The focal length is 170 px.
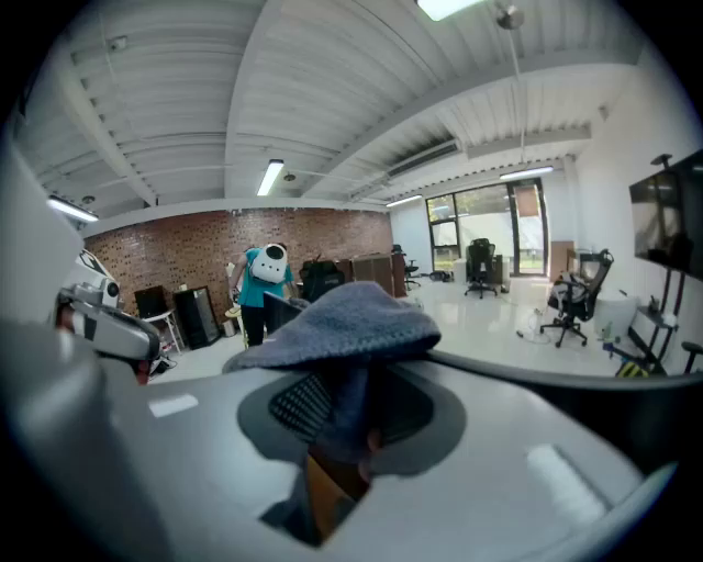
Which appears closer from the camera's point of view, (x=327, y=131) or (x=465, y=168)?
(x=327, y=131)

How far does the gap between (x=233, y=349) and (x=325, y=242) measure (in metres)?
3.134

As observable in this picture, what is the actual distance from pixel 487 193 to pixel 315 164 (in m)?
4.434

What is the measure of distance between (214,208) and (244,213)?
24.51 inches

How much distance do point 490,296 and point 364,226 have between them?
3.834 metres

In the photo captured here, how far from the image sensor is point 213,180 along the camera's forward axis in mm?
2247

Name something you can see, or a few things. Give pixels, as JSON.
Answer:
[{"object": "cloth", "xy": [342, 330]}]

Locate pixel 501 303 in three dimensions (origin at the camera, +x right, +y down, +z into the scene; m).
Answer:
(2.578, 0.508, 2.323)

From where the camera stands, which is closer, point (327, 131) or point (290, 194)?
point (327, 131)

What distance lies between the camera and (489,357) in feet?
4.391

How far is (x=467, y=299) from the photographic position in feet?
9.392

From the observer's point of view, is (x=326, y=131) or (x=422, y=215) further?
(x=422, y=215)

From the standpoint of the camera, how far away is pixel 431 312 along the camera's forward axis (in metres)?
2.682

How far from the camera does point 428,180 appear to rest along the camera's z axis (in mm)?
4044

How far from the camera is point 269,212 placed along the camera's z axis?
3314 millimetres

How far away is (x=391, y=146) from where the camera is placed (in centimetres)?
232.7

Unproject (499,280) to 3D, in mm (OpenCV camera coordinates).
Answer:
(3044, 121, 2832)

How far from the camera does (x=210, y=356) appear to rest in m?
1.992
